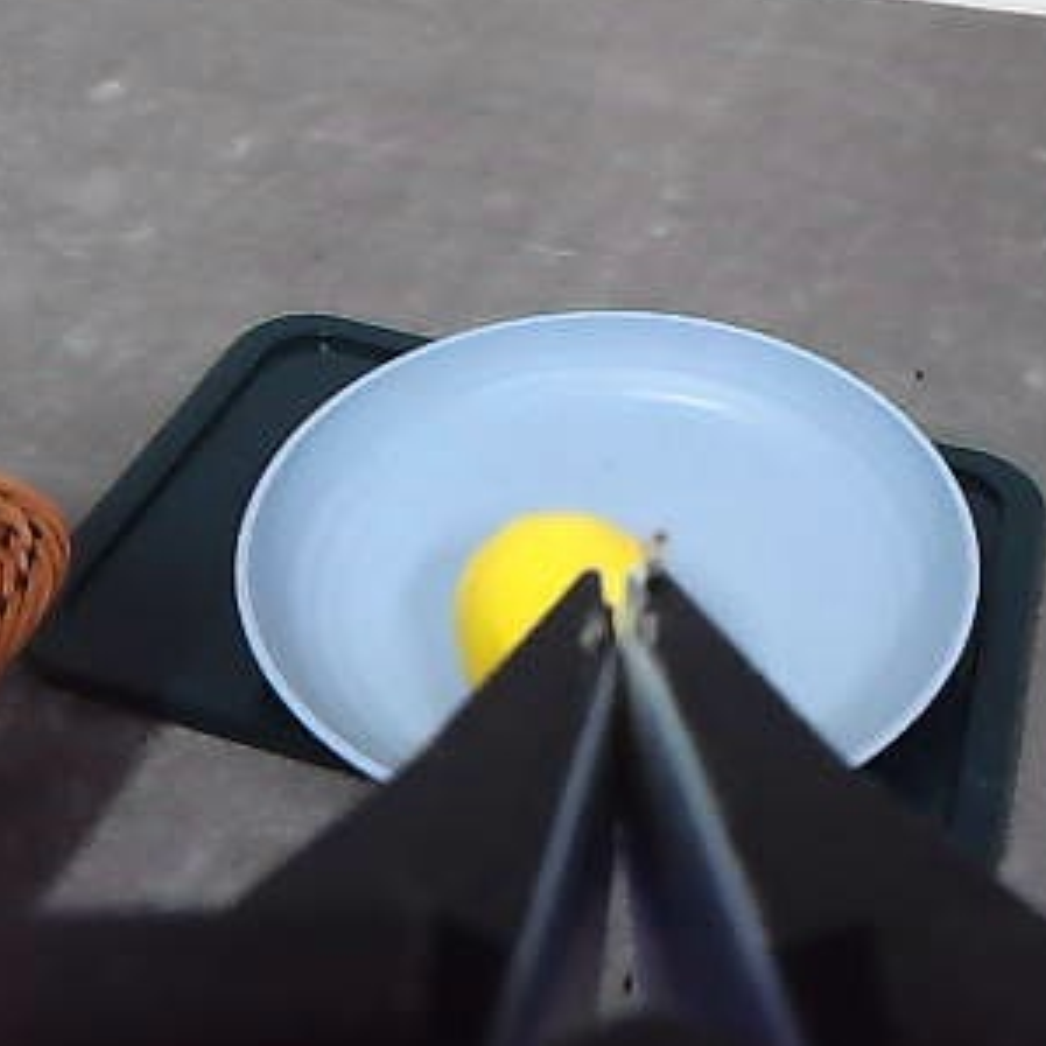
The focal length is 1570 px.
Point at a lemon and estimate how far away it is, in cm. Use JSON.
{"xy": [516, 589], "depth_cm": 37.9}
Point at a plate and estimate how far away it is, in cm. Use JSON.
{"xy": [771, 488], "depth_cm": 47.2}
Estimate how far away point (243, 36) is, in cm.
73.4
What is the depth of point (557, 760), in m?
0.095
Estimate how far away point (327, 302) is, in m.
0.565
